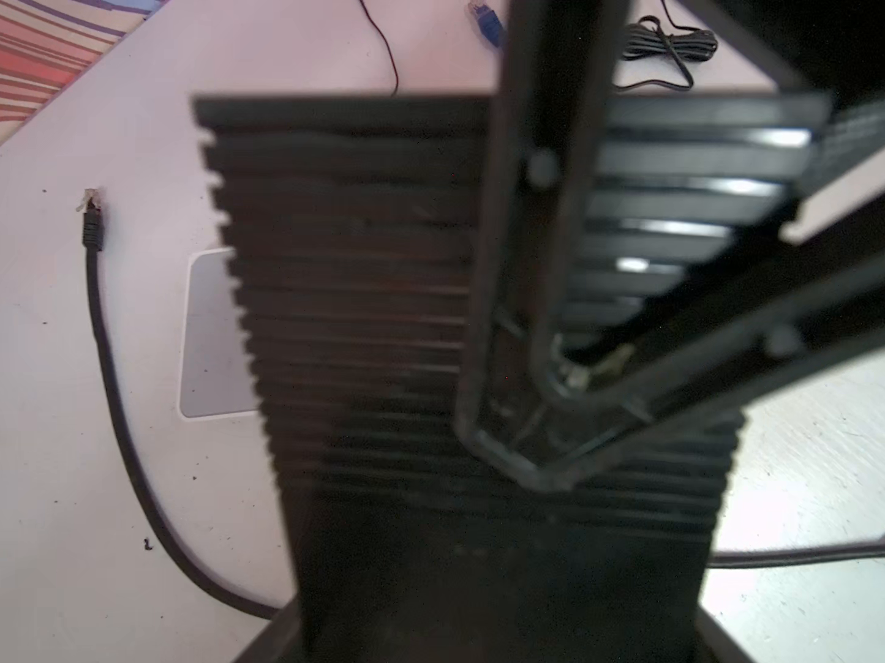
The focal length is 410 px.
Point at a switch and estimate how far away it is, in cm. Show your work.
Location: (211, 337)
Edges: (192, 259), (220, 415)
Apparent span = √((220 − 192)² + (415 − 259)²) = 158 px
Real span ≈ 10.0 cm
Distance from the camera = focal length × real span ÷ apparent span = 410 × 10.0 ÷ 158 = 25.9 cm
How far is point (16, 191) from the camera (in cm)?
32.1
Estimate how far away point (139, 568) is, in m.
0.250
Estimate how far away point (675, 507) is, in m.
0.064
